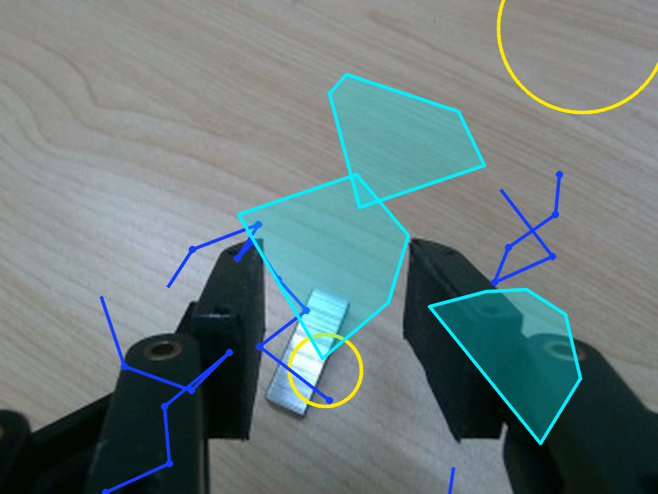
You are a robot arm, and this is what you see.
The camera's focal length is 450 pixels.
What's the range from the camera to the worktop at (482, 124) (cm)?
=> about 17.6 centimeters
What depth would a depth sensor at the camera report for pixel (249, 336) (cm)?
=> about 7.7 centimeters
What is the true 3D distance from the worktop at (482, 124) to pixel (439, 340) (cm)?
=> about 11.9 centimeters
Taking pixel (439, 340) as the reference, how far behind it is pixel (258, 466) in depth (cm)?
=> about 3.9 centimeters
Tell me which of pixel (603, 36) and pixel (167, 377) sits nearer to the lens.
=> pixel (167, 377)
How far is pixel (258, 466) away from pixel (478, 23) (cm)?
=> about 19.7 centimeters
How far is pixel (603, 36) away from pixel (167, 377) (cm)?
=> about 22.3 centimeters
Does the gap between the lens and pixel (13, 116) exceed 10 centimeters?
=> yes
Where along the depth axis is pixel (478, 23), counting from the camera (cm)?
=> about 20.1 centimeters
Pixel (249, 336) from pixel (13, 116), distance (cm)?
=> about 16.9 centimeters
